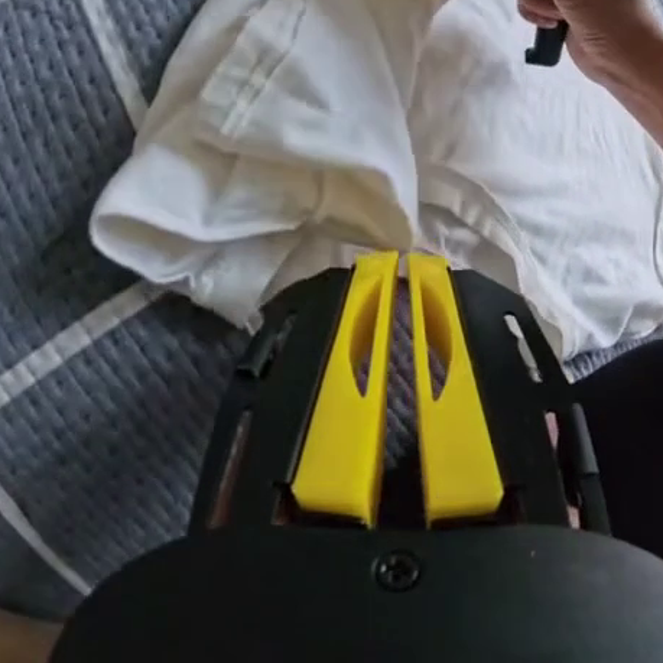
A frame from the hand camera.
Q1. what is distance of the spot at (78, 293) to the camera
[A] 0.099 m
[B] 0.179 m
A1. B

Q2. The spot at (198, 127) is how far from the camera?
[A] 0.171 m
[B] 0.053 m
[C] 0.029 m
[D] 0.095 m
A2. A

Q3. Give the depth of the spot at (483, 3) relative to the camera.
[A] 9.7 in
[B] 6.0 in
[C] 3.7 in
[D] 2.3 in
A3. A

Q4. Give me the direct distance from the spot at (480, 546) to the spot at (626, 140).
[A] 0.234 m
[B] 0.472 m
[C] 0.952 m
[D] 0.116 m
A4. B

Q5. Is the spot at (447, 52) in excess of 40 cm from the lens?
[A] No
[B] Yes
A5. A

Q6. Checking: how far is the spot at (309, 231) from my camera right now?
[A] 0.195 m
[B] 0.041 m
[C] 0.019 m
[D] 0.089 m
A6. A

